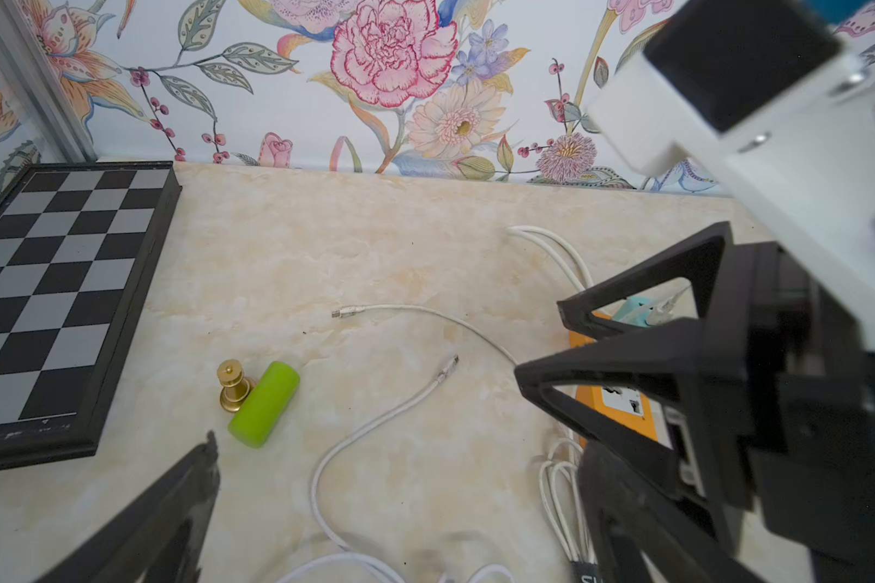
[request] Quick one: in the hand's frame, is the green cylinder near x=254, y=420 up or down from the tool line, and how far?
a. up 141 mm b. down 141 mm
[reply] b
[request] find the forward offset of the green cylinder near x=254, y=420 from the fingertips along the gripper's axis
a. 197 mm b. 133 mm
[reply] b
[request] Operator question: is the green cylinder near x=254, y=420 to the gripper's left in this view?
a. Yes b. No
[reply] a
